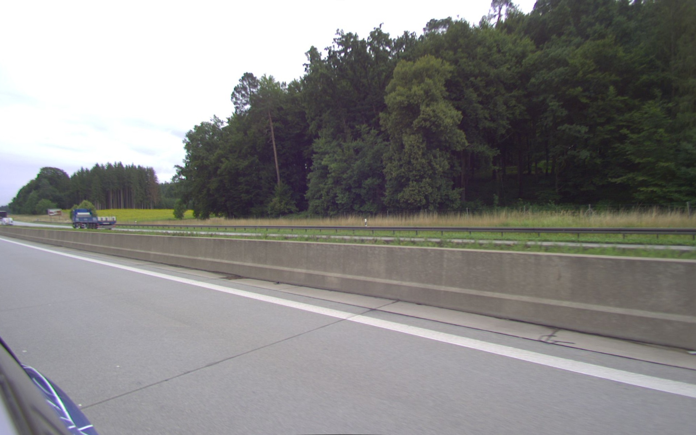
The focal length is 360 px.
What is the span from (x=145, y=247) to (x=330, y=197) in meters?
34.1

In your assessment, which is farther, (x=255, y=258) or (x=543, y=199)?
(x=543, y=199)

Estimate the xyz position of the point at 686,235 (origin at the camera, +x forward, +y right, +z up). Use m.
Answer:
(19.00, 18.08, -0.98)

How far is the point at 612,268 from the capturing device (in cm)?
451

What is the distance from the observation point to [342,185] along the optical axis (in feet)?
161

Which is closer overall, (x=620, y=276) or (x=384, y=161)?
(x=620, y=276)

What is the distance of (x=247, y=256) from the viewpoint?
9631mm

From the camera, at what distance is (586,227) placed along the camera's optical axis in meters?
22.5

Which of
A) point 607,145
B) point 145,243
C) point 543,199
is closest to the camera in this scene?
point 145,243

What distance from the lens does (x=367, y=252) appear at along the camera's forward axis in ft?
23.1

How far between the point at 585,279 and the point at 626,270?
445mm

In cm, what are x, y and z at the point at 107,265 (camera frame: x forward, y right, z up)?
(1251, -813, -167)

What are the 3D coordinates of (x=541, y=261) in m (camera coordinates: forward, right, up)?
(5.05, 2.77, -0.62)

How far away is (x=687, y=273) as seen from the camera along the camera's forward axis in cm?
404

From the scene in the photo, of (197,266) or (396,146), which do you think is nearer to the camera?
(197,266)

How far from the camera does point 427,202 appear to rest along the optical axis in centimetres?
4106

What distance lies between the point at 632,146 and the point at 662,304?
137ft

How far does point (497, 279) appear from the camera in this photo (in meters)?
5.37

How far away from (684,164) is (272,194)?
64.3 m

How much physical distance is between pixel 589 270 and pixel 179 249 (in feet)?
37.8

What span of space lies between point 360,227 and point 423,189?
40.2 ft

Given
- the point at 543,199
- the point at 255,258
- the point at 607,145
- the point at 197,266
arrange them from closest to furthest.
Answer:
the point at 255,258 < the point at 197,266 < the point at 607,145 < the point at 543,199

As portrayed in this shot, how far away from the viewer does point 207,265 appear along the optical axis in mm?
10843
